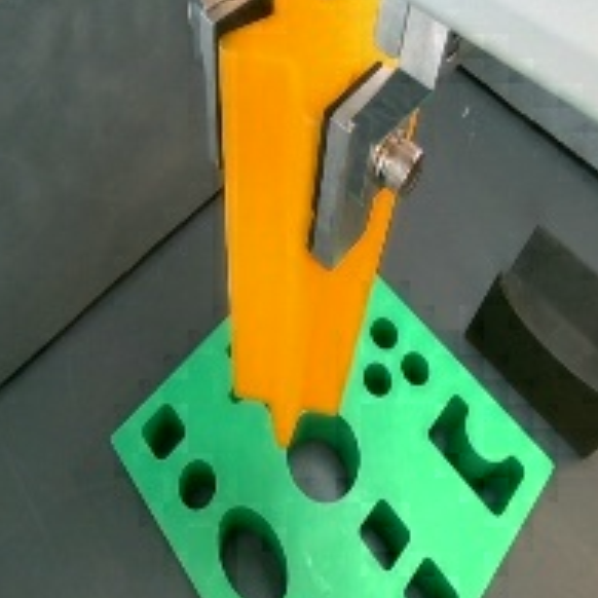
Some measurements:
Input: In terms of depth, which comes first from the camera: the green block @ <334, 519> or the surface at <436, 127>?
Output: green block @ <334, 519>
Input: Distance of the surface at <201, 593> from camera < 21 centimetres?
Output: No.
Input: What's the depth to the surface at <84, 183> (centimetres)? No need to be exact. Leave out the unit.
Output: 42
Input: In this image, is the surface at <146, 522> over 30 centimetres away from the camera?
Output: Yes.
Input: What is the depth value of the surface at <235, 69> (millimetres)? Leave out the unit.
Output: 121
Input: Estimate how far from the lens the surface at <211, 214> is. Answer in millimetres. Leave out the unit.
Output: 498
